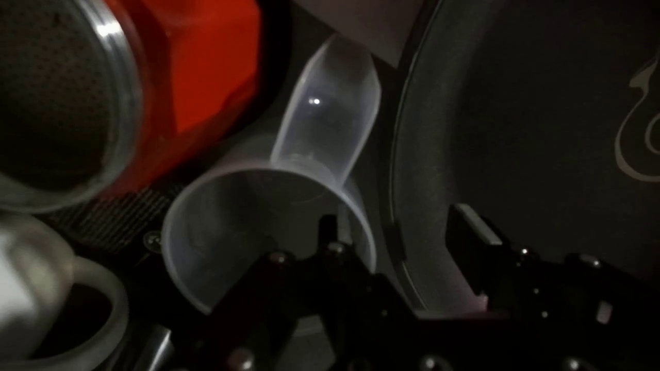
Prompt: how far away is the red pot at (211, 67) from the camera in this shot
Report lengths in cm. Round it.
Response: ~12cm.

Prompt: What's the range from the camera to the point at (427, 84), in cm? Round it.
Response: ~16cm.

Prompt: how far away is the point at (581, 84) from the camera in this shot
Report lengths in cm. Round it.
Response: ~18cm.

